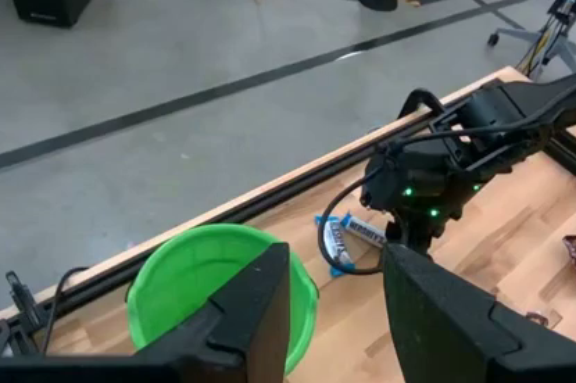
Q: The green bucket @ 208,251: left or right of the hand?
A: left
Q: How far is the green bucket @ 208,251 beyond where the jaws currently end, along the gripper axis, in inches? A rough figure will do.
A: 13
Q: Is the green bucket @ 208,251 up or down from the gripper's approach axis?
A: down
